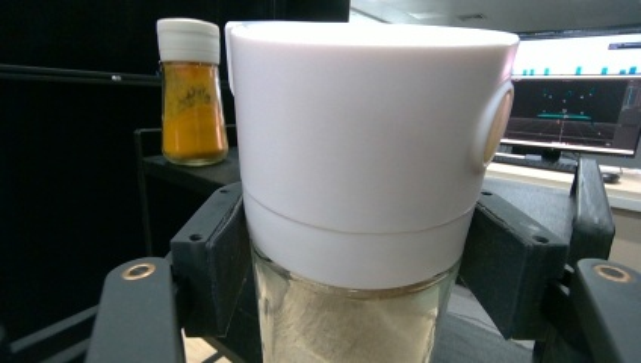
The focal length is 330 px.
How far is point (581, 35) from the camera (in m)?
2.98
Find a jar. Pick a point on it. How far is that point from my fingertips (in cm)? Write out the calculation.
Where the fingertips would meet: at (345, 200), depth ≈ 11.2 cm
Jar: at (363, 189), depth ≈ 5.9 cm
Ahead = object depth − fingertip depth = 5.9 − 11.2 = -5.3 cm
Right of the fingertips ≈ -0.1 cm
Down from the fingertips ≈ -0.5 cm
Straight-line distance = √(ahead² + right² + down²) = √((-5.3)² + (-0.1)² + (-0.5)²) = 5.3 cm
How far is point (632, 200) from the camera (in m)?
0.99
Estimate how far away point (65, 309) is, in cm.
99.6
